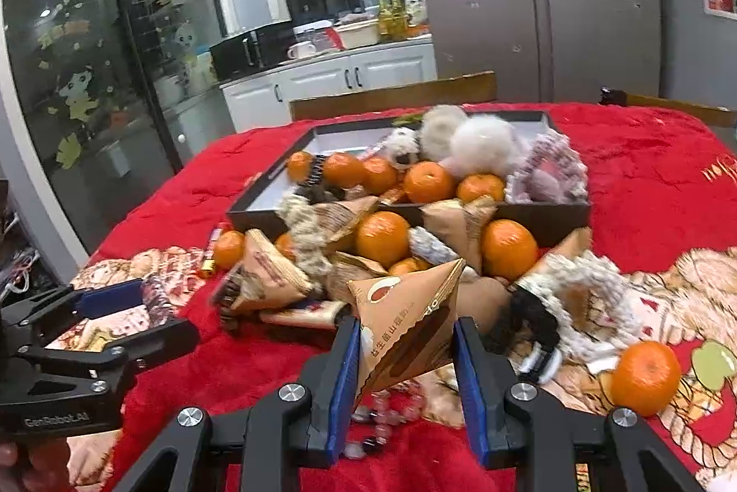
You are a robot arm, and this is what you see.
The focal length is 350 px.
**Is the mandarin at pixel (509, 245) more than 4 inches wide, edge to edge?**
no

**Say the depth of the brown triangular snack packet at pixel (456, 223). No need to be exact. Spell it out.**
eight inches

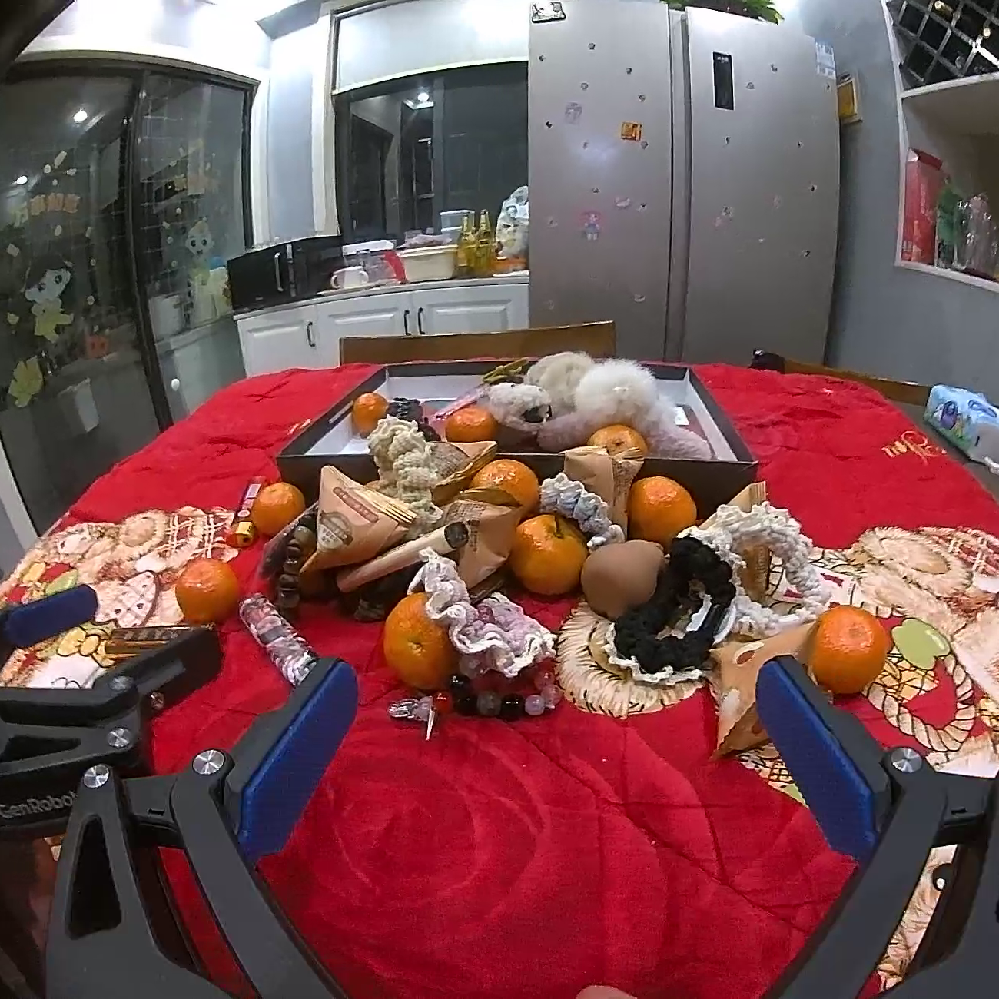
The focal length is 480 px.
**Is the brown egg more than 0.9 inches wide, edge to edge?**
yes

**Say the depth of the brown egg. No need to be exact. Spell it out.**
eight inches

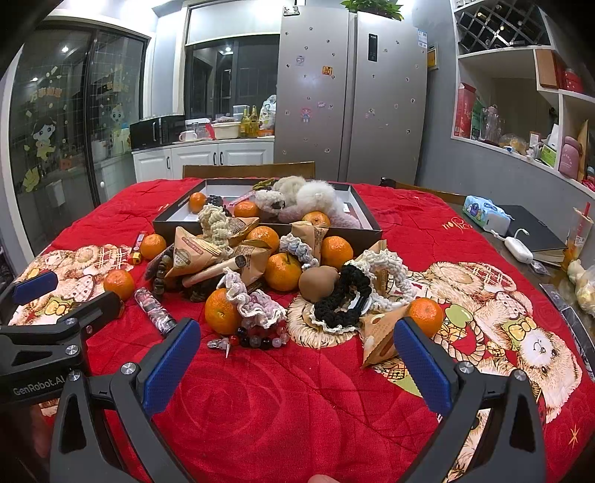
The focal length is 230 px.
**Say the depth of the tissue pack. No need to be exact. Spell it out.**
seventeen inches

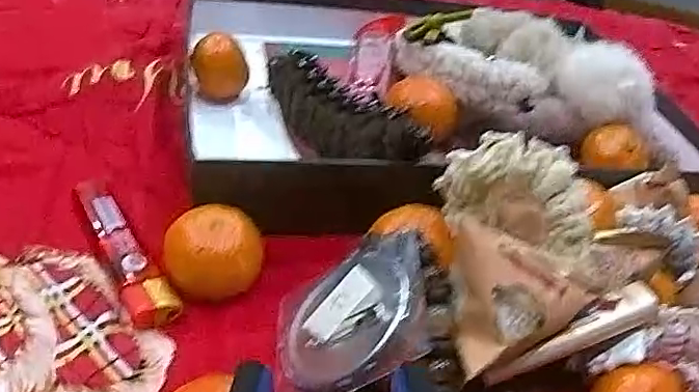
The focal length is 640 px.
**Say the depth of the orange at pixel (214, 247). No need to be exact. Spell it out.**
nine inches

